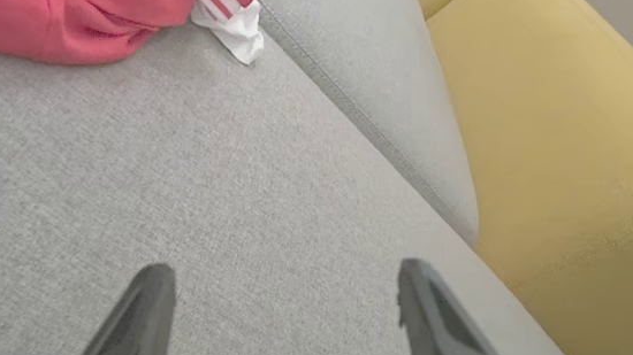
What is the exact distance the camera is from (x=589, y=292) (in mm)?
789

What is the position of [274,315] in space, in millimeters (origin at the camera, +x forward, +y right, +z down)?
(270, -21, 66)

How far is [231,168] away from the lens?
30.8 centimetres

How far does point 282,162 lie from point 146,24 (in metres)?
0.119

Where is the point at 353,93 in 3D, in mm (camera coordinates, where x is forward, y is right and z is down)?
(692, 44, -102)

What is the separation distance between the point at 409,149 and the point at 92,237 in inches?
22.40

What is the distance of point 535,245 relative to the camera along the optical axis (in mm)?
807

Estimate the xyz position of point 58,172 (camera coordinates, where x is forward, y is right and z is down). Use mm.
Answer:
(216, -102, -2)

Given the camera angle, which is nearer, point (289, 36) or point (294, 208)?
point (294, 208)

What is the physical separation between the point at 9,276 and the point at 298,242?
0.165 m

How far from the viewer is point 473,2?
4.788 ft

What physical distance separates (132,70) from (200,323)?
13.6cm

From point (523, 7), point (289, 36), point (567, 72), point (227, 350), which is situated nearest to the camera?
point (227, 350)

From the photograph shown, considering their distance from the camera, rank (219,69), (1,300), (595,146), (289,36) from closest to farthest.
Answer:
(1,300)
(219,69)
(289,36)
(595,146)

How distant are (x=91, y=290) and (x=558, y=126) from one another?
2.904ft

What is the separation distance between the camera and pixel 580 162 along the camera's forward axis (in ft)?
2.801

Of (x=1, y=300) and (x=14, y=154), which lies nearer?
(x=1, y=300)

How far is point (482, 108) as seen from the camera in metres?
1.111

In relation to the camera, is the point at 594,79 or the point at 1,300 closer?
the point at 1,300

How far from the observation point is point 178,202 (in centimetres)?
25.9

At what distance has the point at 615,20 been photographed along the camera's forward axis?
1.553m

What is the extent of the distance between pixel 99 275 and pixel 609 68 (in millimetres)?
1002

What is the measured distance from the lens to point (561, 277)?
2.580 ft
